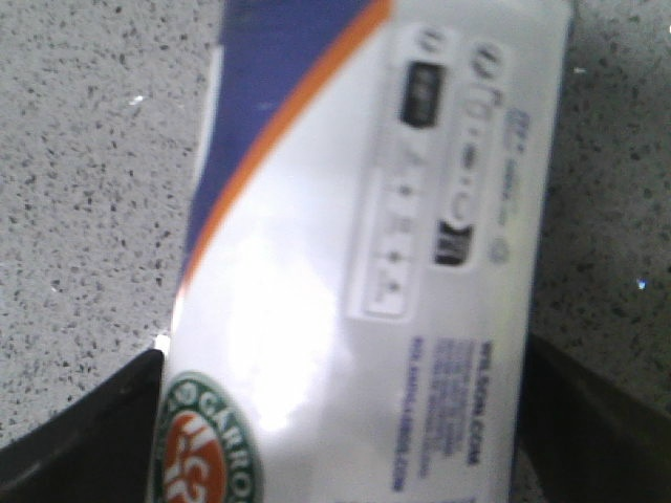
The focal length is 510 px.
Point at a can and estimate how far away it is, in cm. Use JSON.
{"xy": [368, 261], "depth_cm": 7.5}
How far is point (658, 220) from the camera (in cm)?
13.7
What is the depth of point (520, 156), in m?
0.082
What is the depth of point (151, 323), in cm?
16.1
